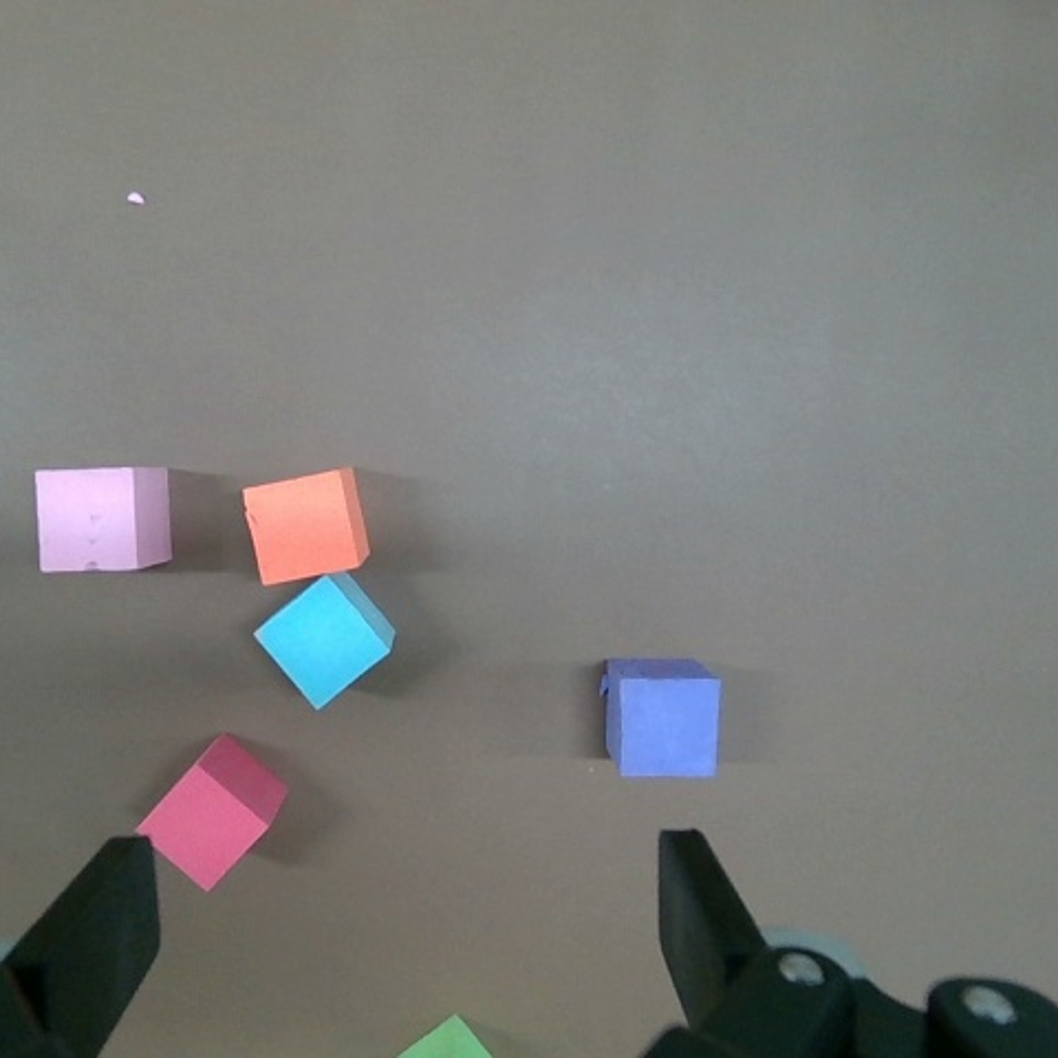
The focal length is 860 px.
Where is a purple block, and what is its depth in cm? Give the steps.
Position in the image: (664, 717)
Opposite edges: (661, 660), (661, 776)
Apparent span = 776 - 660 = 116 px
True span ≈ 7.2 cm
Depth = focal length * true span / apparent span = 860 * 7.2 / 116 = 53.4 cm
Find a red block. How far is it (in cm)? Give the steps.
Position in the image: (212, 812)
Opposite edges: (172, 861), (261, 763)
Apparent span = sqrt((261 - 172)^2 + (861 - 763)^2) = 132 px
True span ≈ 8.0 cm
Depth = focal length * true span / apparent span = 860 * 8.0 / 132 = 52.1 cm
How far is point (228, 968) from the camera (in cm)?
59.6
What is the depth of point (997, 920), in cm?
57.9
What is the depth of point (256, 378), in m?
0.56
